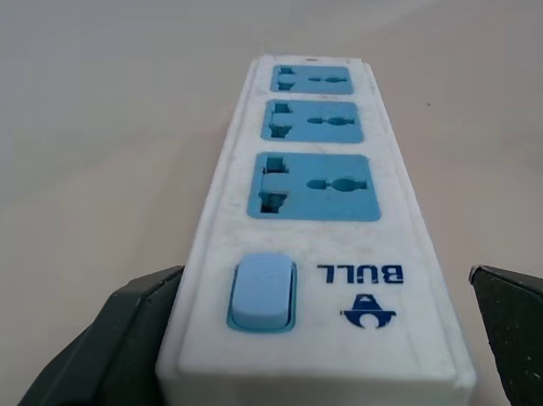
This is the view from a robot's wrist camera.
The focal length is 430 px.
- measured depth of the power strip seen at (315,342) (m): 0.074
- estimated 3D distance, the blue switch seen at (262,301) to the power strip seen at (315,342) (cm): 1.2
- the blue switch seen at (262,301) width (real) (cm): 1.2
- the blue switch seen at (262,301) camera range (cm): 7.8
